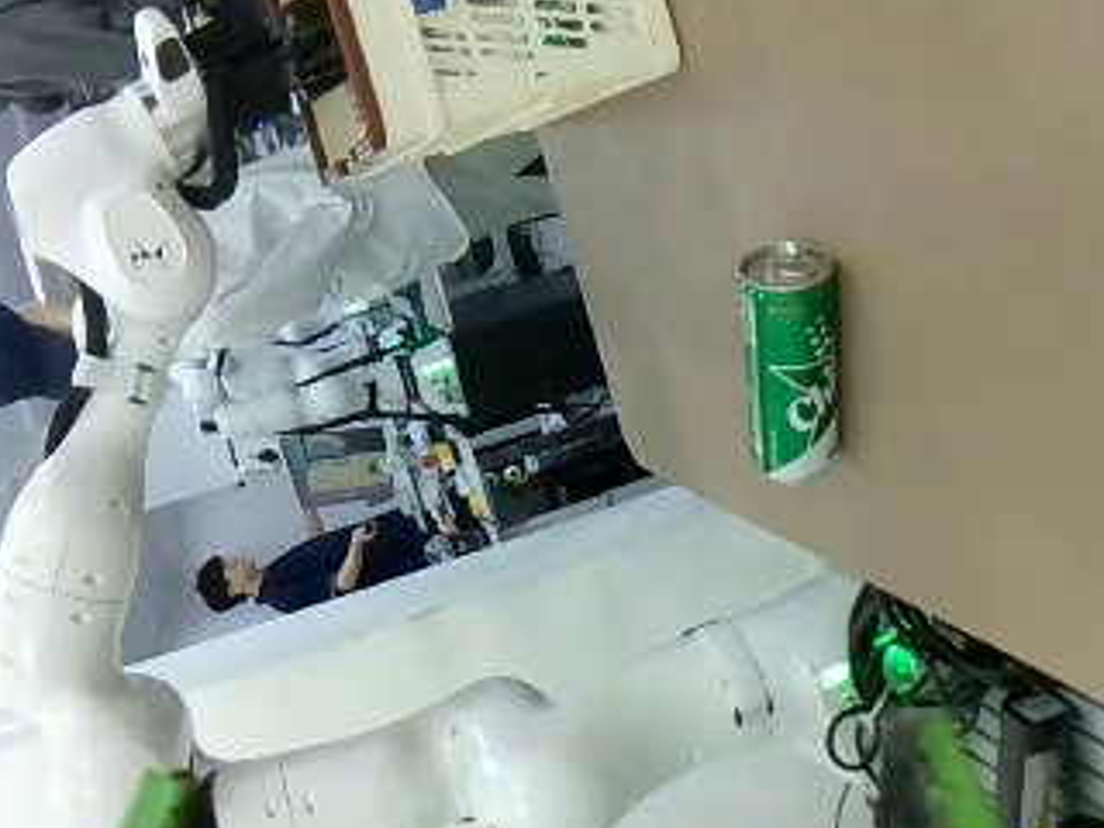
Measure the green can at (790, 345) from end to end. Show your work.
Actual span ~ 13.7 cm
Edge pixels: (790, 243), (790, 481)
Span in pixels = 481 - 243 = 238 px
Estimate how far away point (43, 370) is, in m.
1.934
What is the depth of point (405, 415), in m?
3.263
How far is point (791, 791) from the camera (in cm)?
132.7
